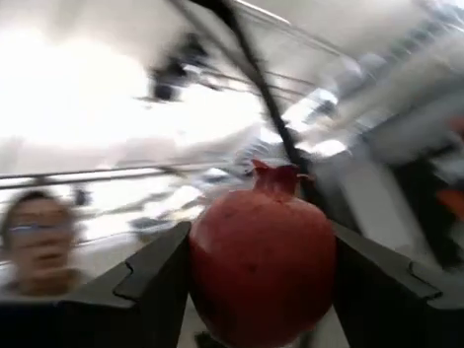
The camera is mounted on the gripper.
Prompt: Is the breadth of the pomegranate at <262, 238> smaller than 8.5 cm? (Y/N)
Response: Y

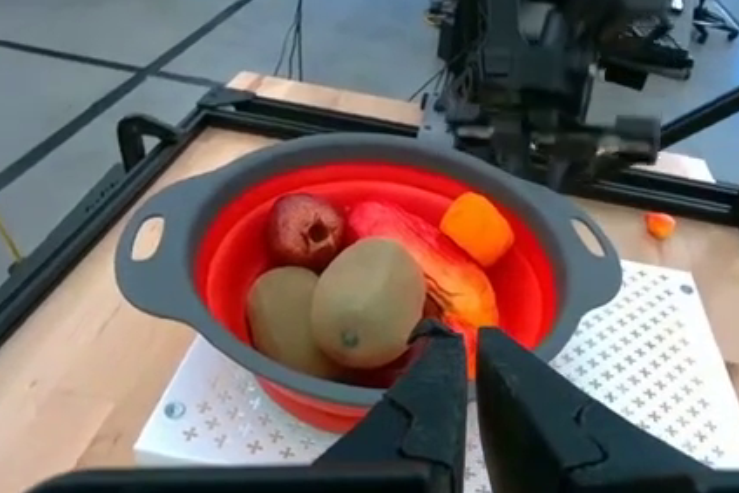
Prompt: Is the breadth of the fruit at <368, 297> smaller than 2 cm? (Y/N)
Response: N

